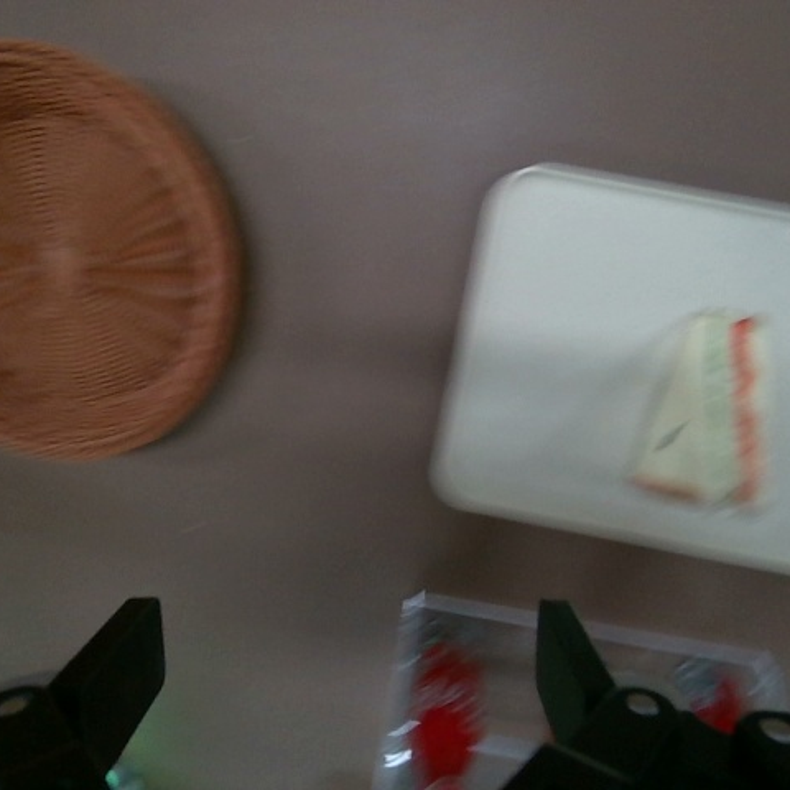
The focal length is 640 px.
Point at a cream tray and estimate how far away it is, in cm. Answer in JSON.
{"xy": [563, 329], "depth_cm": 47.8}
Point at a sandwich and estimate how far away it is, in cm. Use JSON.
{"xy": [706, 415], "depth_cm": 48.5}
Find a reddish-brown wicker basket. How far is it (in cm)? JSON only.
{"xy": [45, 247], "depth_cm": 49.6}
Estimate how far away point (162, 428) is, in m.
0.482
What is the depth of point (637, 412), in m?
0.490
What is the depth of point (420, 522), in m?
0.542
